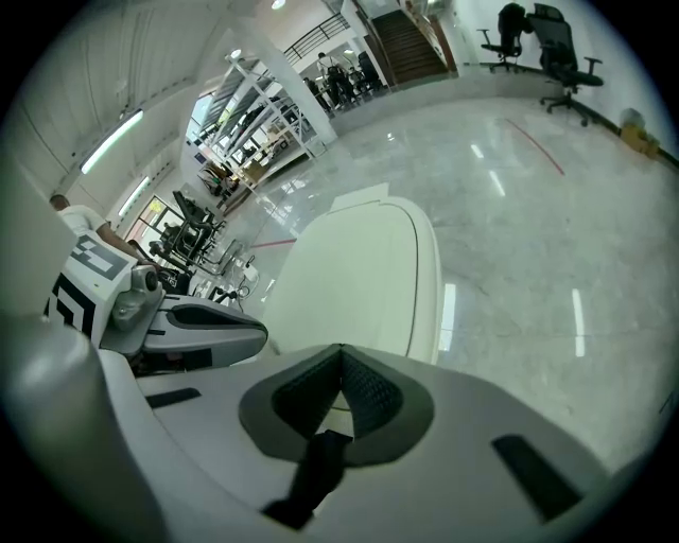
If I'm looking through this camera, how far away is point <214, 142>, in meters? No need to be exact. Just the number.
2.1
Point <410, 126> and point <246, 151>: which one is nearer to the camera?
point <410, 126>
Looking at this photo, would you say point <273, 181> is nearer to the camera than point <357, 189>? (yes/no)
No.
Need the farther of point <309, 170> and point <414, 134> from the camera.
point <309, 170>
